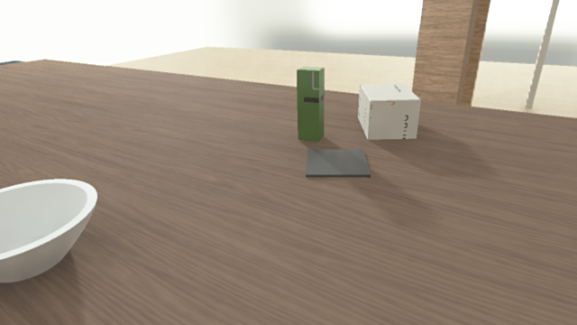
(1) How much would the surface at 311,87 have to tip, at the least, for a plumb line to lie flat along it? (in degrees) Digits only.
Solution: 0
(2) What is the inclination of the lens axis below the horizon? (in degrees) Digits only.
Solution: 25
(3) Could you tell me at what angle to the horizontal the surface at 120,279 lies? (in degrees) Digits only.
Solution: 0
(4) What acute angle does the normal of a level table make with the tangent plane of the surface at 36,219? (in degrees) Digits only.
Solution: 41
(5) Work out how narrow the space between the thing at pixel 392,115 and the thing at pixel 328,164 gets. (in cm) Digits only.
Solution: 2.9
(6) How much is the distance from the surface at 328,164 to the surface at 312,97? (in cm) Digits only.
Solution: 7.3
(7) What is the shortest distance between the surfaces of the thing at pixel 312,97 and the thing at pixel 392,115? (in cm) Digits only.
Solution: 4.2
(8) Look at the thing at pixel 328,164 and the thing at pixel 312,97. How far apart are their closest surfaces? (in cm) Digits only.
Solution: 2.3
